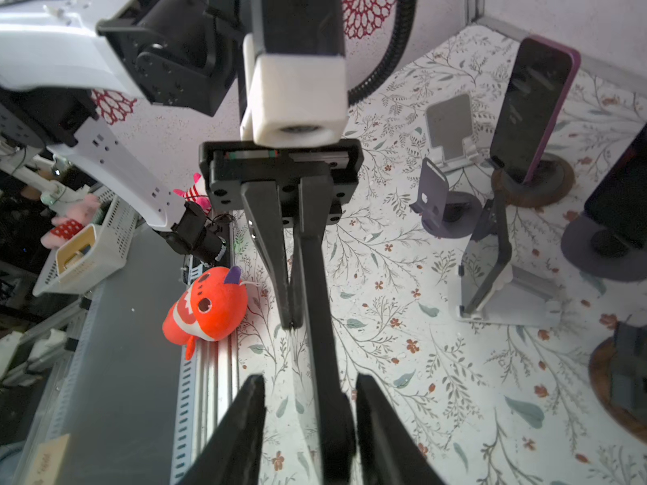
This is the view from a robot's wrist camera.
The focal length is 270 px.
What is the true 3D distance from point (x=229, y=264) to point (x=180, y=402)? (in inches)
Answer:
9.7 in
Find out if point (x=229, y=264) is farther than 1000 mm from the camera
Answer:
no
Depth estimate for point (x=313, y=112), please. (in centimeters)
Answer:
9.3 cm
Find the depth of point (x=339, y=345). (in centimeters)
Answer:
40.3 cm
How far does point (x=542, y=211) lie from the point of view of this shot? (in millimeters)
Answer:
379 mm
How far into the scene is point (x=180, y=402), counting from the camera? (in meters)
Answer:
0.467 m
